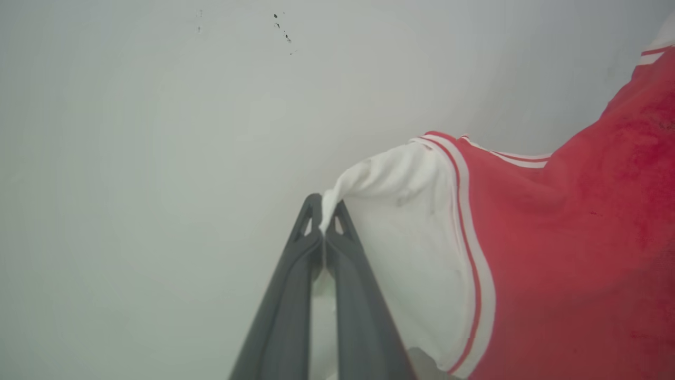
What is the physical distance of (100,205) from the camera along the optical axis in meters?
0.30

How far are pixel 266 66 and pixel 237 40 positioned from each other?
43mm

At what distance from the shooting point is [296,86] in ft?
1.13

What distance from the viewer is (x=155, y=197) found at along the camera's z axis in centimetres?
31.7

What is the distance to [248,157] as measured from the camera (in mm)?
351

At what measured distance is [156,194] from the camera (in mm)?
316

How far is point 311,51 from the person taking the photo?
338mm

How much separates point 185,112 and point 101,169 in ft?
0.38

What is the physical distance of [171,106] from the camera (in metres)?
0.30

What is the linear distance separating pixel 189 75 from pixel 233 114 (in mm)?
66

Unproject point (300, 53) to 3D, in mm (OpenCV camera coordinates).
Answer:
(-48, -169, 337)

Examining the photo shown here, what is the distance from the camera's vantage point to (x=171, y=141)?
305 mm

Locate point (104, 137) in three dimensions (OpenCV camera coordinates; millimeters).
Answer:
(-265, -50, 283)

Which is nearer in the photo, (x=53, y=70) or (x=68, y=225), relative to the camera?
(x=53, y=70)

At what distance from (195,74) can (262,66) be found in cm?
7.9

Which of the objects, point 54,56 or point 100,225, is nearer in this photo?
point 54,56

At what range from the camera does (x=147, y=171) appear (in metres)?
0.30

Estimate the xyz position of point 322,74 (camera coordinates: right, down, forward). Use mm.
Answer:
(-19, -148, 354)

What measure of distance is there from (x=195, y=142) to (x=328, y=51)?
0.21 metres

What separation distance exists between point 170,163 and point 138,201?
0.06 m
